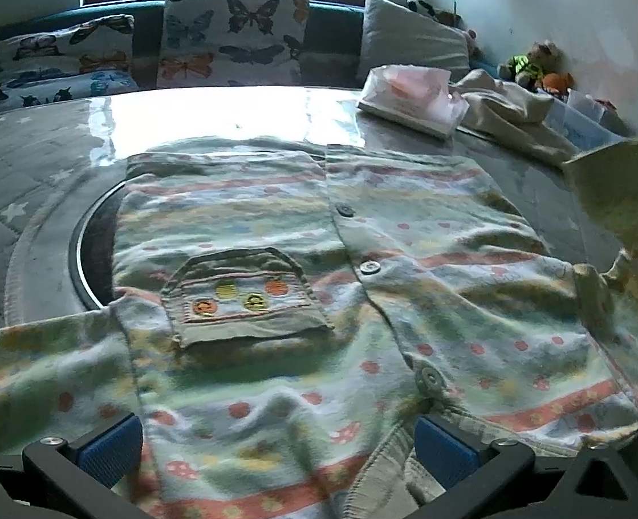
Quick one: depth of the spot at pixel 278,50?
Somewhere near 1.666 meters.

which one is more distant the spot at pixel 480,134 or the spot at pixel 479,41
The spot at pixel 479,41 lies farther out.

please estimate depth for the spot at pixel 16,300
About 0.203 meters.

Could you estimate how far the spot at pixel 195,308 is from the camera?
I'd estimate 0.219 meters.

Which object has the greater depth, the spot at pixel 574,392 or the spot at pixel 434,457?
I think the spot at pixel 574,392.

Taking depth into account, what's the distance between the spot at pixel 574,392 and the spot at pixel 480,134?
That's roughly 0.430 meters.

